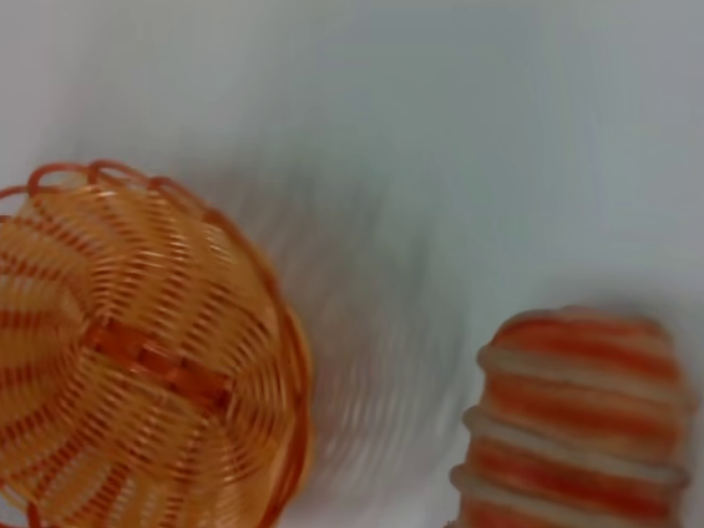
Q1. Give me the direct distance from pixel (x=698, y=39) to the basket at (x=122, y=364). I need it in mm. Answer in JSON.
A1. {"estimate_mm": 248}

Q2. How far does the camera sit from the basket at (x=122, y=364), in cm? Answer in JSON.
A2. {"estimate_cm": 31.4}

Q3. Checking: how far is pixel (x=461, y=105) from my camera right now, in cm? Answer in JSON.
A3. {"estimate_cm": 29.0}

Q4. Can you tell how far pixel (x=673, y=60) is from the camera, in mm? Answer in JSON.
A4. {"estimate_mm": 253}

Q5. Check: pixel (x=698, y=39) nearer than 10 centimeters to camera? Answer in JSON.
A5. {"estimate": false}

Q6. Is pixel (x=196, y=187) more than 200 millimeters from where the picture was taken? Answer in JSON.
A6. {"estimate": true}

